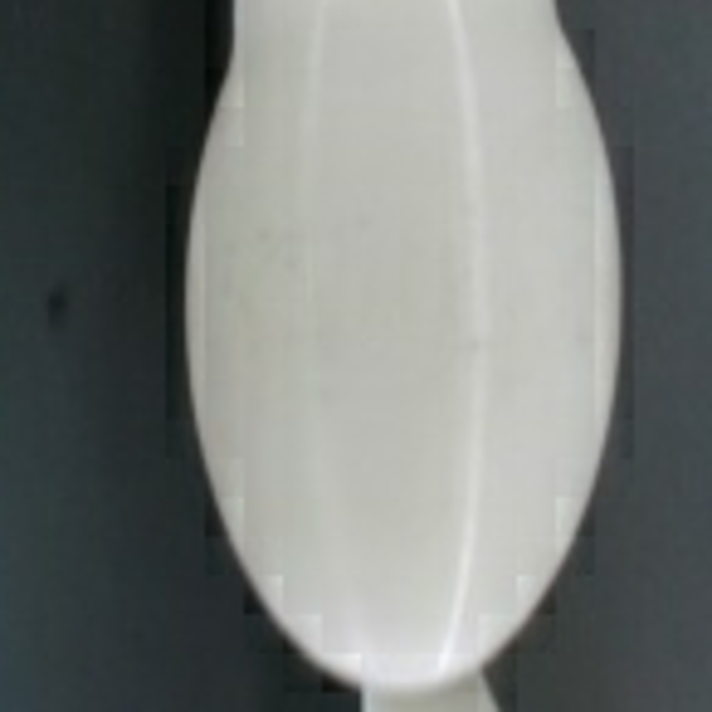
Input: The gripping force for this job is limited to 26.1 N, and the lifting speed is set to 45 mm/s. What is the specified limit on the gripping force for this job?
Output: 26.1 N
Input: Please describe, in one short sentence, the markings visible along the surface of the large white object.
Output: Pale, bright lines run lengthwise along its smooth surface.
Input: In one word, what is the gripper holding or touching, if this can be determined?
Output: Unclear
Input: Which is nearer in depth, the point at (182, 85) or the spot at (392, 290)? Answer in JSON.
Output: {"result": "spot at (392, 290)"}
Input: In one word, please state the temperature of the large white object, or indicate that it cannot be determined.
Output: Indeterminable
